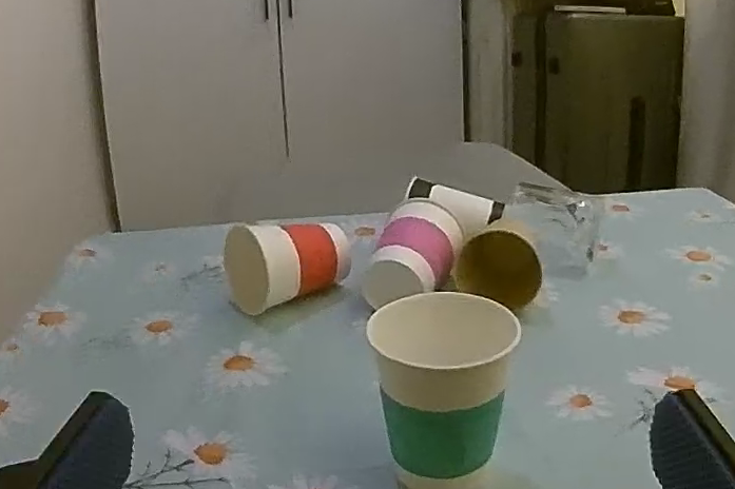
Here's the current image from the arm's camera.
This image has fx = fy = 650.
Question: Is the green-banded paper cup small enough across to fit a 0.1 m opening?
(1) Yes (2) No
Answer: (1)

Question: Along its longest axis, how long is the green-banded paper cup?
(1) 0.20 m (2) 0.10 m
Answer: (2)

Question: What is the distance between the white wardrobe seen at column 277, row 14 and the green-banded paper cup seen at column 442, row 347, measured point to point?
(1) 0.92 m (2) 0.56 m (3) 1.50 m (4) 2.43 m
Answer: (3)

